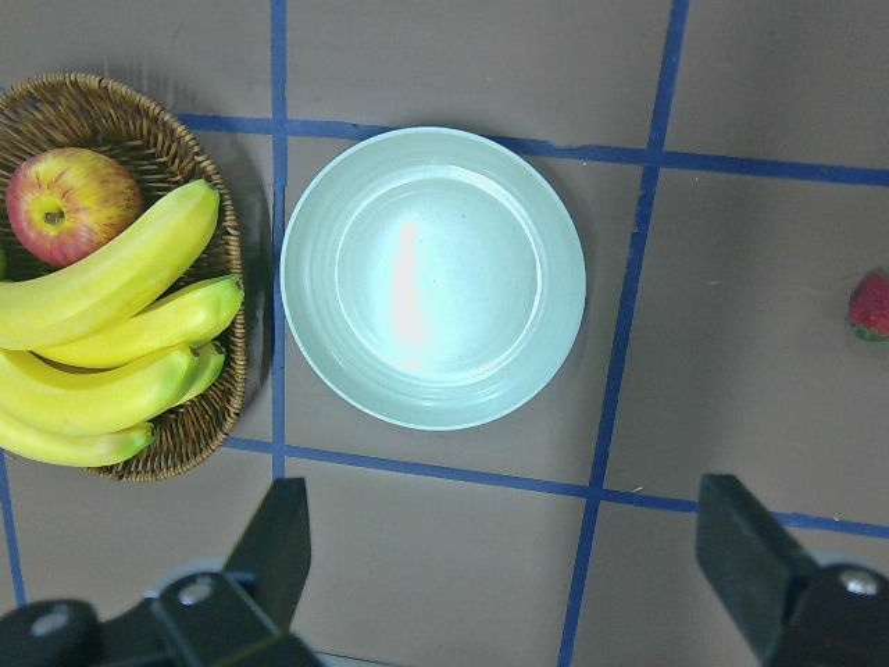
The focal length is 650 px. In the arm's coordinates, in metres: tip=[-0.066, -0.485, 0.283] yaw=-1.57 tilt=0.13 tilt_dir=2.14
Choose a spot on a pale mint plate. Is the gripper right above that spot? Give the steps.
Pale mint plate: at (434, 278)
Going straight down, the gripper lands at: (529, 275)
Offset right in the image ≈ -0.062 m
Offset up in the image ≈ -0.002 m
Image right, in the arm's axes = (cos(yaw), sin(yaw)) = (cos(-1.57), sin(-1.57)) = (0.001, -1.000)
Image up, in the arm's axes = (-sin(yaw), cos(yaw)) = (1.000, 0.001)
Move = offset right × image right + offset up × image up = -0.062 × (0.001, -1.000) + (-0.002) × (1.000, 0.001) = (-0.002, 0.062) m
Target = tip + move = (-0.066, -0.485) + (-0.002, 0.062) = (-0.068, -0.423) m
Length of the move = √((-0.002)² + 0.062²) = 0.062 m
Lined up (within 0.02 m)? 0.062 ≥ 0.02, so no
